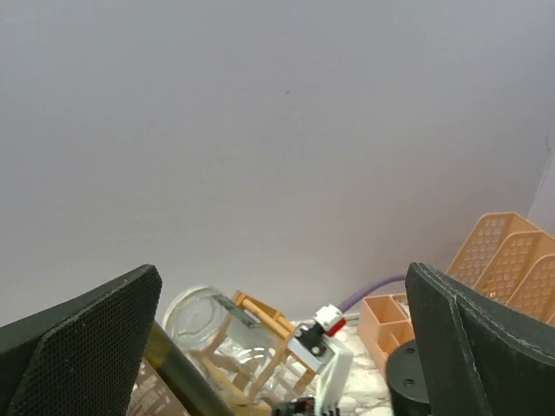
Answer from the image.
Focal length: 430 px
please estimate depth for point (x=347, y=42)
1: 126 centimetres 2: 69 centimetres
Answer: 2: 69 centimetres
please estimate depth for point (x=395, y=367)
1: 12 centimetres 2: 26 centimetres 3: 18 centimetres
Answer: 2: 26 centimetres
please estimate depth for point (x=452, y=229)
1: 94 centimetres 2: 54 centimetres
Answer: 1: 94 centimetres
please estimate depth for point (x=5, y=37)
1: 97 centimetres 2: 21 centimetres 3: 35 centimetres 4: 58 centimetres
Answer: 4: 58 centimetres
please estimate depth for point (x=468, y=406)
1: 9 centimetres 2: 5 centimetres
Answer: 1: 9 centimetres
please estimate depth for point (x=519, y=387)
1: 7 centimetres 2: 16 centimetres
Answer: 1: 7 centimetres
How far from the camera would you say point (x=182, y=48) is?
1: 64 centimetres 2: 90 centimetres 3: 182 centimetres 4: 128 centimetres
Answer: 1: 64 centimetres
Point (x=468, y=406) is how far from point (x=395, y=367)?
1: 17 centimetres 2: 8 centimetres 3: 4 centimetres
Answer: 1: 17 centimetres
